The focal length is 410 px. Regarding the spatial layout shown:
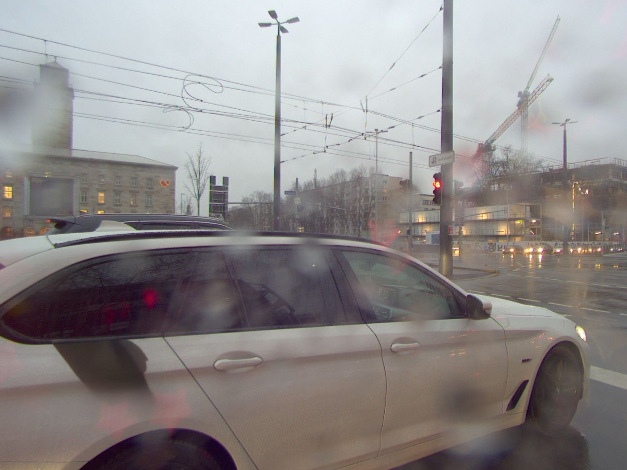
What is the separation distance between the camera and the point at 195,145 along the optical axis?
22.0 m

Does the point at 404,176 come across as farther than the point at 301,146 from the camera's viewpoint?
No

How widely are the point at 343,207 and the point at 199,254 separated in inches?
2011

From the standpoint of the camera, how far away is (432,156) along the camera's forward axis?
14897 mm

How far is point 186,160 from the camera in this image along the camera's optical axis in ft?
73.1

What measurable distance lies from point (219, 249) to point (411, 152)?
13855 millimetres

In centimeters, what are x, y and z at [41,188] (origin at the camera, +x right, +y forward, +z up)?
(-3045, 4662, 503)

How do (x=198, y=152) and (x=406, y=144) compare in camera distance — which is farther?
(x=198, y=152)

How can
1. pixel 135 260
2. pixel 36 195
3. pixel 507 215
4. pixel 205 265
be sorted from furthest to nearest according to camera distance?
1. pixel 507 215
2. pixel 36 195
3. pixel 205 265
4. pixel 135 260

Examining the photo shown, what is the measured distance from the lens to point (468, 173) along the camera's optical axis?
14266 mm

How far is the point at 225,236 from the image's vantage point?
213 cm

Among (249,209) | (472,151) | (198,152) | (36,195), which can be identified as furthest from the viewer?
(36,195)

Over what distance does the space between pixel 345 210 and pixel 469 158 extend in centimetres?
3939

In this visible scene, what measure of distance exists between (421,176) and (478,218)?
231 ft

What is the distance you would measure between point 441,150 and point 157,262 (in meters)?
14.0

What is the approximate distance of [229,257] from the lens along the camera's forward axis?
213 centimetres

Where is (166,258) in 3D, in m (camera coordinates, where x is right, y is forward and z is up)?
(-0.69, 1.95, -0.11)

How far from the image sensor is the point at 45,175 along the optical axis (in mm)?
46919

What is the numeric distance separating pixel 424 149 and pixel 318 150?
9122 mm

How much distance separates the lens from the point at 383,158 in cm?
1518

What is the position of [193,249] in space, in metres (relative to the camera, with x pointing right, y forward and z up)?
(-0.59, 2.05, -0.07)

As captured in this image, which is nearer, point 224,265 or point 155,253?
point 155,253

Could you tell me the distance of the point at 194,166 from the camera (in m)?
22.7
